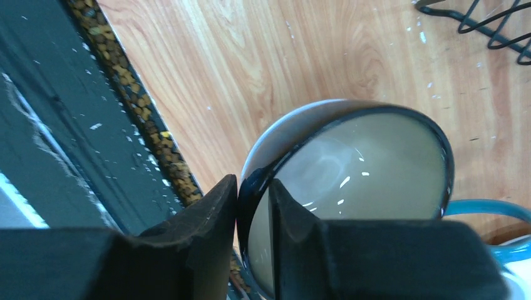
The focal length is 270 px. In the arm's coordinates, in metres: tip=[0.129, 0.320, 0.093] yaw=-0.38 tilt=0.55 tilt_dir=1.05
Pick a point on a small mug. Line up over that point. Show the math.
Small mug: pixel (511, 252)
Where the gripper would land: (252, 180)
Offset right in the picture: about 0.246 m
Offset up in the picture: about -0.114 m
Picture right, in the arm's axes = (cos(yaw), sin(yaw)) = (cos(-0.38), sin(-0.38)) = (0.929, -0.371)
Picture up, in the arm's axes = (-sin(yaw), cos(yaw)) = (0.371, 0.929)
Move = offset right * picture right + offset up * picture up = 0.246 * (0.929, -0.371) + (-0.114) * (0.371, 0.929) = (0.186, -0.197) m
Goal = tip + move = (0.129, 0.320) + (0.186, -0.197) = (0.315, 0.123) m
Length of the move = sqrt(0.186^2 + (-0.197)^2) = 0.271 m
Lined up to begin with (within 0.02 m)? 0.271 >= 0.02, so no
